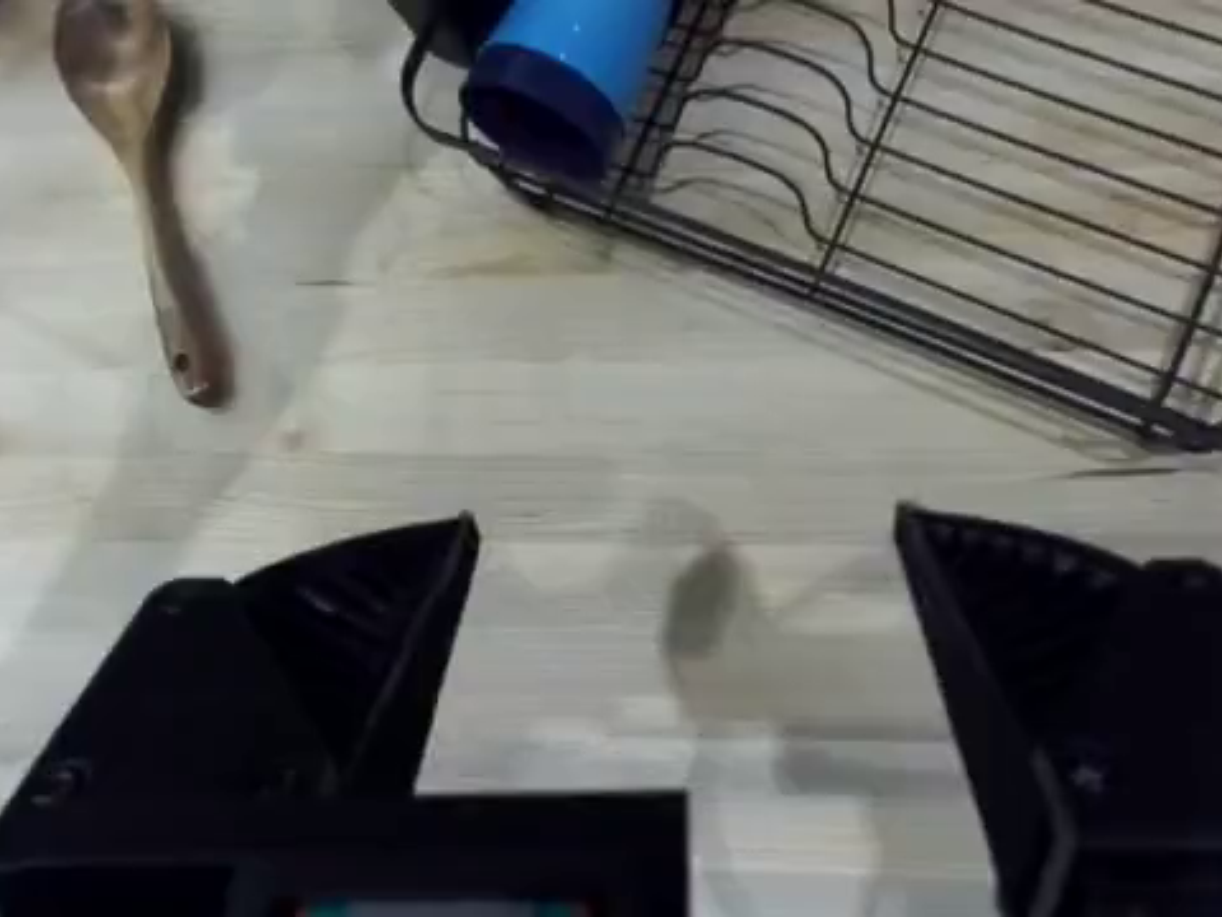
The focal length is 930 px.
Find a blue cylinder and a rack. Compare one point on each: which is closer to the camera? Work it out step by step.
Blue cylinder: pixel (561, 75), depth ≈ 39.6 cm
Rack: pixel (1045, 207), depth ≈ 45.5 cm
Compare the depths: 39.6 < 45.5
Answer: blue cylinder
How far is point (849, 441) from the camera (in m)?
0.449
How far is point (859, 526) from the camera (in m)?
0.441
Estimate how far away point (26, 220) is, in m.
0.522
